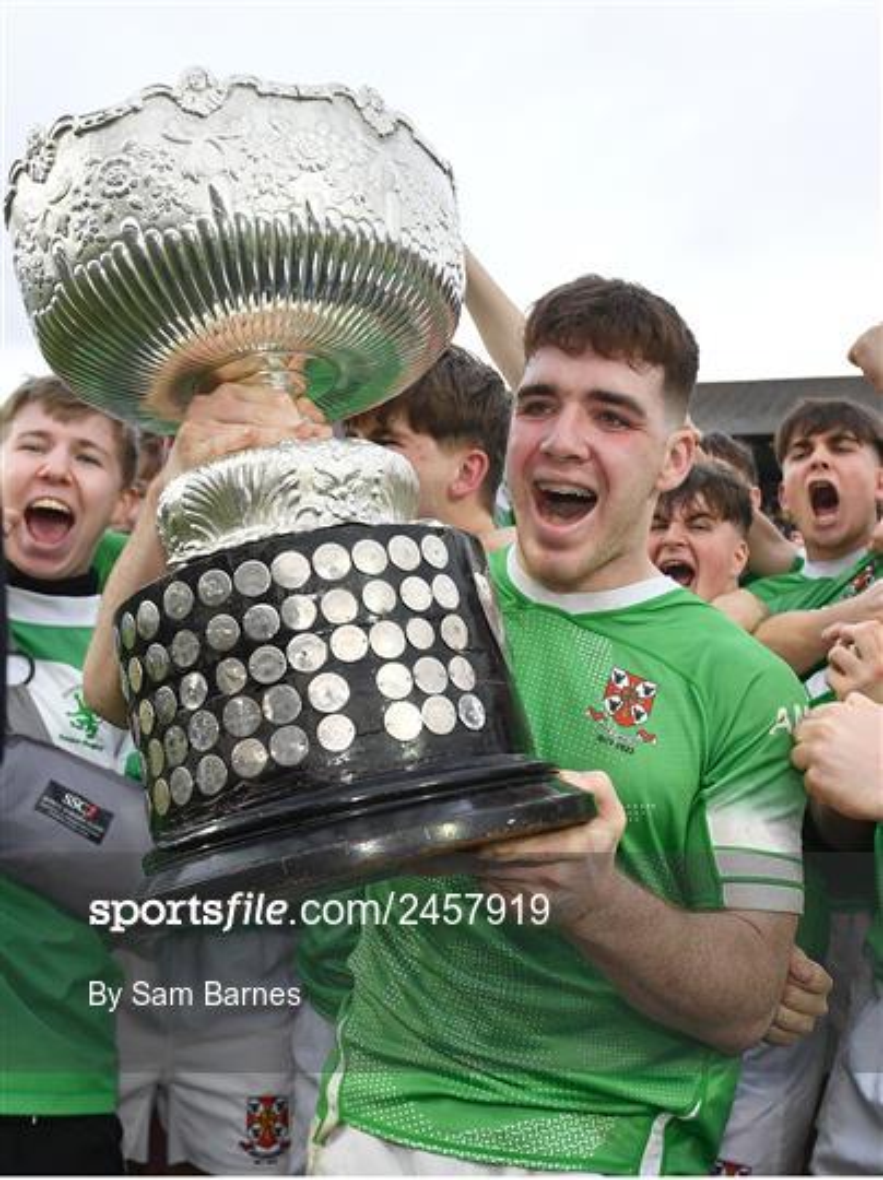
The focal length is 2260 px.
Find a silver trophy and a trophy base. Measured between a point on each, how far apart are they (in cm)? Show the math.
Silver trophy: at (283, 543), depth ≈ 167.3 cm
Trophy base: at (374, 838), depth ≈ 159.2 cm
Gap across the image ≈ 22.1 cm
Depth gap = 167.3 − 159.2 = 8.1 cm
Total distance = √(gap across the image² + depth gap²) = √(22.1² + 8.1²) = 23.5 cm
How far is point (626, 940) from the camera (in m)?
1.774
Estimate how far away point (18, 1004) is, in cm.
230.1
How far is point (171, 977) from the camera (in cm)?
249.8
